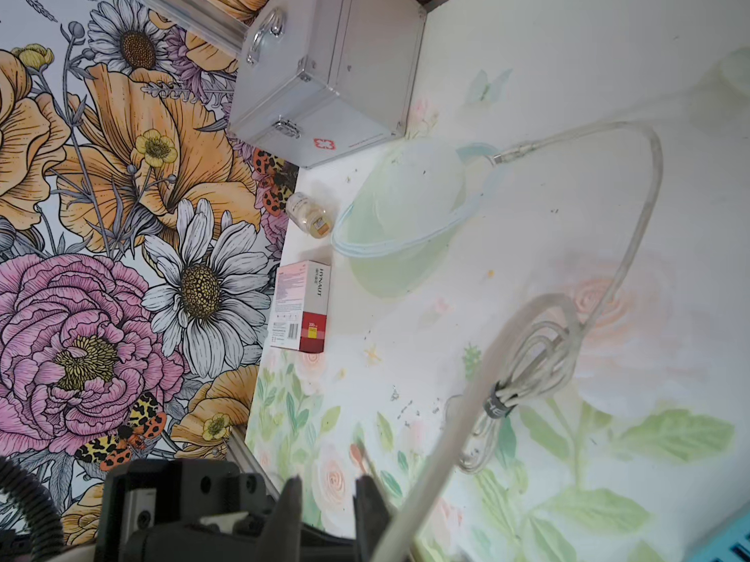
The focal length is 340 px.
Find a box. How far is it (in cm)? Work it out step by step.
Location: (297, 327)
Edges: (294, 348), (307, 261)
Size in the image = sqrt((307 - 294)^2 + (348 - 261)^2) = 88 px
Real size ≈ 12.7 cm
Distance from the camera = focal length * real size / size in the image = 340 * 12.7 / 88 = 49.1 cm
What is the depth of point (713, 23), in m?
0.235
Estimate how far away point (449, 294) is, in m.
0.372
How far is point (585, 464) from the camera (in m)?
0.256
